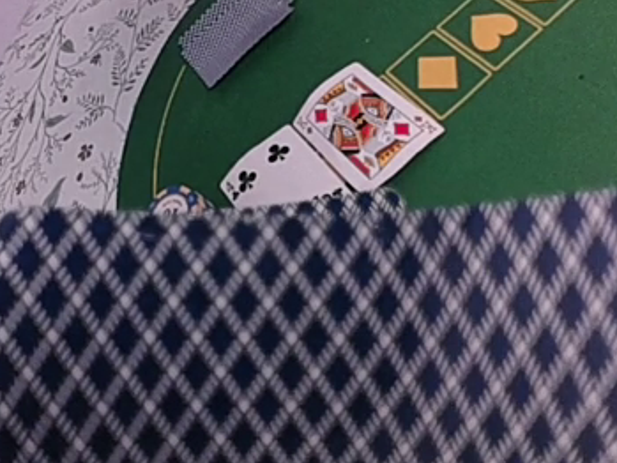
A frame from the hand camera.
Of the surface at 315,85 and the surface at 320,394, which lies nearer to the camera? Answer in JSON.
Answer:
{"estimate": "surface at 320,394"}
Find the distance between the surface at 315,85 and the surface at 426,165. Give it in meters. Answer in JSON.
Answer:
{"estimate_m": 0.102}
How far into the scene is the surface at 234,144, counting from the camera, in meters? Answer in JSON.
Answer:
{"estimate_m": 0.401}
